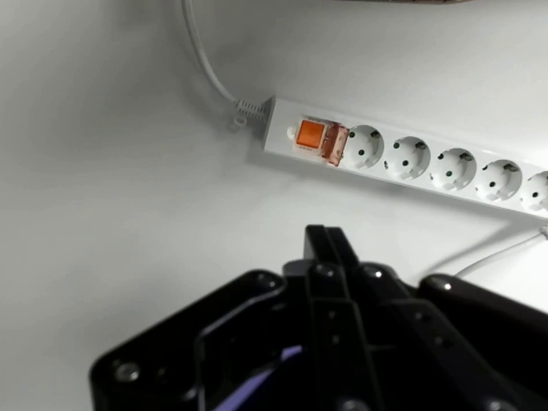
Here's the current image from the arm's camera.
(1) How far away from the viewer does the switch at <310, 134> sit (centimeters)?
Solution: ~37.4 centimeters
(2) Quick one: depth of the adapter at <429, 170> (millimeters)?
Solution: ~380 millimeters
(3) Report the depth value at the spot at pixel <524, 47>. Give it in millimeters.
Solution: ~382 millimeters
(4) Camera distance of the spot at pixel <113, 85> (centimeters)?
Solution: ~38.7 centimeters
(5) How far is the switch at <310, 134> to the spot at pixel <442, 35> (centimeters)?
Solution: ~14.4 centimeters
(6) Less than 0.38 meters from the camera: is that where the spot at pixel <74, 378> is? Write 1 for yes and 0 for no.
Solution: 0
